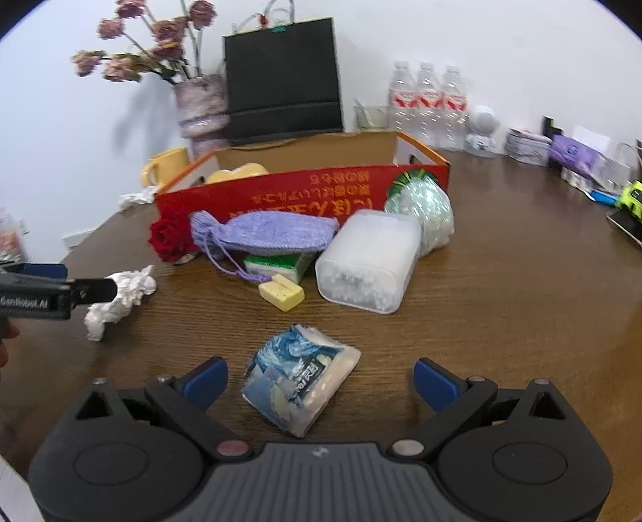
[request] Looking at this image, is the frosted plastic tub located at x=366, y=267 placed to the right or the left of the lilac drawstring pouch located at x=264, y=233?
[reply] right
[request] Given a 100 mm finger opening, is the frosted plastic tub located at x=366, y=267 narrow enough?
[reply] Yep
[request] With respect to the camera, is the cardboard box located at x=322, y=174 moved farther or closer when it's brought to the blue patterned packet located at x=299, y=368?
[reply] closer
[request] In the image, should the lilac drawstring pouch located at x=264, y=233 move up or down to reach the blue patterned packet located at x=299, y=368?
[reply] down
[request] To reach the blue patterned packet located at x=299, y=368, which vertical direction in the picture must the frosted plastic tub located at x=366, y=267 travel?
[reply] down
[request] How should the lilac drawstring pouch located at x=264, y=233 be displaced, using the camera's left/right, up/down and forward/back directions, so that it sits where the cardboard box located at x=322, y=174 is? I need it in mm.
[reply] right: 46; up: 69; forward: 50
